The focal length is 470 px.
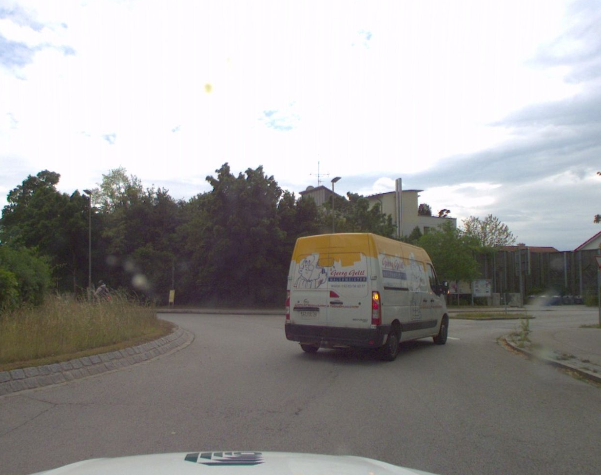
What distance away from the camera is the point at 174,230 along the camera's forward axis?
118 ft

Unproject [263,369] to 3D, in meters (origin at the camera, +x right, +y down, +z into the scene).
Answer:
(-0.67, 2.21, 7.89)

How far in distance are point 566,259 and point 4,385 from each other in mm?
56013

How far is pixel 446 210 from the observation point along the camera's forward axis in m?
61.0

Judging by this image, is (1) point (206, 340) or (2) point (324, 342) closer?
(2) point (324, 342)

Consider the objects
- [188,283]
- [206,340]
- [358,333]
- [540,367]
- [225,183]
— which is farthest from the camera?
[188,283]

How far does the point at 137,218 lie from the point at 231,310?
12.7 m

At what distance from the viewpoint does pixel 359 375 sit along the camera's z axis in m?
7.88

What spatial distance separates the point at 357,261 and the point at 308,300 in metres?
1.19

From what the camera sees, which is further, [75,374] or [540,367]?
[540,367]

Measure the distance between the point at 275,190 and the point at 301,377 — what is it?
2330cm

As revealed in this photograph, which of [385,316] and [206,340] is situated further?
[206,340]

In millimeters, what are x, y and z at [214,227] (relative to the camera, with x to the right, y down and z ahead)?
(-5336, -570, 28008)

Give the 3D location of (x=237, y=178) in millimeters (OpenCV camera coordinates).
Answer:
(-4413, -3866, 31544)

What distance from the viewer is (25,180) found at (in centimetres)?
4426

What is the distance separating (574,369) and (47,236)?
31.6m

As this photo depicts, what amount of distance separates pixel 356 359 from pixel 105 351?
4.85 meters

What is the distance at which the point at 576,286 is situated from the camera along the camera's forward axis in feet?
170

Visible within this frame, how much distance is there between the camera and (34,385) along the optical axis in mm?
5902

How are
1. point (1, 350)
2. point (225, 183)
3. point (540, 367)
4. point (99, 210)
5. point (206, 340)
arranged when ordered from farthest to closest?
point (99, 210), point (225, 183), point (206, 340), point (540, 367), point (1, 350)

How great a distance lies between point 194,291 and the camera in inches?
1245

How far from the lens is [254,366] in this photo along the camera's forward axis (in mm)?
8281

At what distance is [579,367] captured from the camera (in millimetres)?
9037
